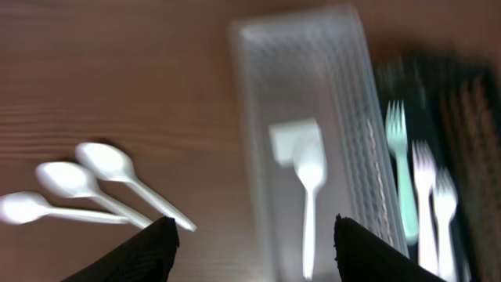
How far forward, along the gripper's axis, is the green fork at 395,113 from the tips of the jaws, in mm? 235 mm or so.
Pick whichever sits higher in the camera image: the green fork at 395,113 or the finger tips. The green fork at 395,113 is higher in the camera image.
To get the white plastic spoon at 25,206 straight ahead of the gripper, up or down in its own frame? For pointing at the white plastic spoon at 25,206, the required vertical shift in the tool frame is down.
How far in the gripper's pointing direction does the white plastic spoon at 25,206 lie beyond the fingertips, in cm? About 18.0 cm along the axis.
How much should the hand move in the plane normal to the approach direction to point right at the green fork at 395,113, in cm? The alignment correction needed for the green fork at 395,113 in the gripper's own frame is 18.3 cm right and 3.7 cm down.
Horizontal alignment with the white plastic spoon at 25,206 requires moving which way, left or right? From what I can see, left.
